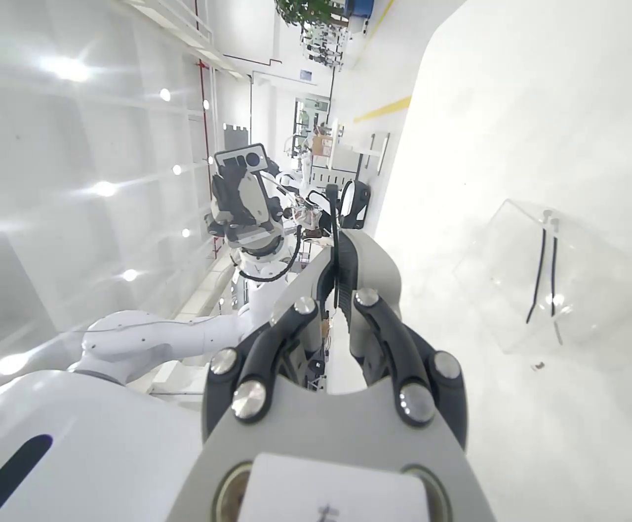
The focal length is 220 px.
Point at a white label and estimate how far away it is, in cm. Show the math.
Position in the image: (286, 488)
Opposite edges: (247, 487), (423, 487)
Size in pixels = 423 - 247 = 176 px
Actual size ≈ 3.6 cm
Depth = focal length · actual size / size in pixels = 220 · 3.6 / 176 = 4.5 cm
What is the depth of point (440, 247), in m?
0.33
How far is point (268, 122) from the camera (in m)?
6.69
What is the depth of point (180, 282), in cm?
591.5
